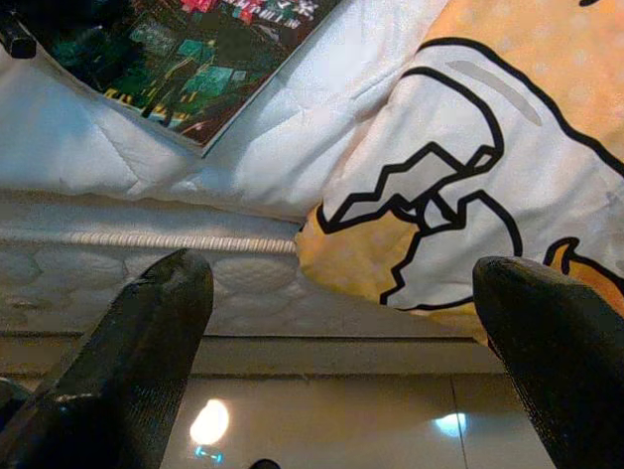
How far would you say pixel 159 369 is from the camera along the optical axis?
0.068 m

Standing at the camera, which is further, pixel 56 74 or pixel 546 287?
pixel 56 74

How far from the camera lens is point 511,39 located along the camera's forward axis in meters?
0.266

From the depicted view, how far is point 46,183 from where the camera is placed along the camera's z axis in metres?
0.259

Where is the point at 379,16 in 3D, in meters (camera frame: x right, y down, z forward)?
(0.049, -0.159, 0.293)

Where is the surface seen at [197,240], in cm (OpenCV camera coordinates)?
(-8.7, 0.5, 30.5)

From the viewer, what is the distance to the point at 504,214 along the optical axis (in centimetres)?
27.4

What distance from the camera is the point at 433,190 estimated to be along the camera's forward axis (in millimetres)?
263

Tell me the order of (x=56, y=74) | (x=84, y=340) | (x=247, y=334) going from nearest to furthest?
1. (x=84, y=340)
2. (x=56, y=74)
3. (x=247, y=334)

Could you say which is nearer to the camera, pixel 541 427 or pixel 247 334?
pixel 541 427

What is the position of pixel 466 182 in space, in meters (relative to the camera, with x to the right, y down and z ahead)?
(0.102, -0.034, 0.264)

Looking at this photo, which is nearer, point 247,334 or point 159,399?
point 159,399

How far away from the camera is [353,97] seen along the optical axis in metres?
0.268

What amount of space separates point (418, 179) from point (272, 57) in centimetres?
12.4

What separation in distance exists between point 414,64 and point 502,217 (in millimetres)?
119

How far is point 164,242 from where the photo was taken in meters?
0.305

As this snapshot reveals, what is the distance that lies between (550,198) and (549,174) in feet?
0.054

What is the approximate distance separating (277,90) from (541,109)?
0.570 feet

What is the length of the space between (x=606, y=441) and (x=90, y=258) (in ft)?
1.100

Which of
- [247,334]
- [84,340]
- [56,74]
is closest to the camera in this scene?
[84,340]

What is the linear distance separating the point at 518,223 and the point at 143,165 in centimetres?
25.4

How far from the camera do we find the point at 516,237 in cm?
28.5

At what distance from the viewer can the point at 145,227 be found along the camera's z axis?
29.7cm
